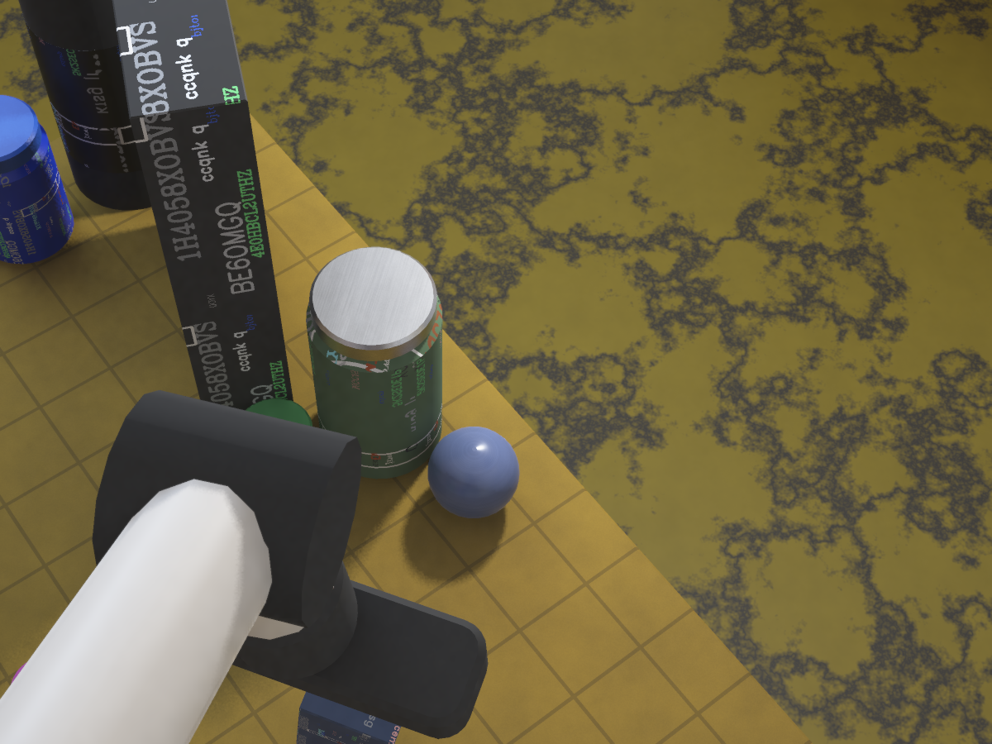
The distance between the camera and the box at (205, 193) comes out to 29 inches.
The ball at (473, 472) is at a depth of 35 inches.
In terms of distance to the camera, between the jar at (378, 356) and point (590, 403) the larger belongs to point (590, 403).
